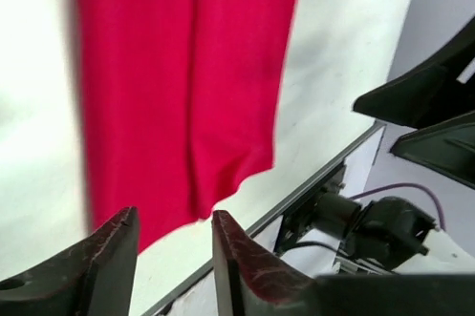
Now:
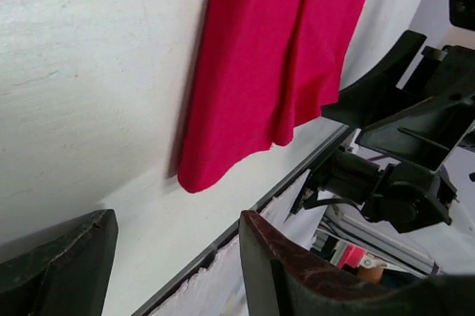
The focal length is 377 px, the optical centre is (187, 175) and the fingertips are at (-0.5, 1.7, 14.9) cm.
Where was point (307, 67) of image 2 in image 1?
[215, 157]
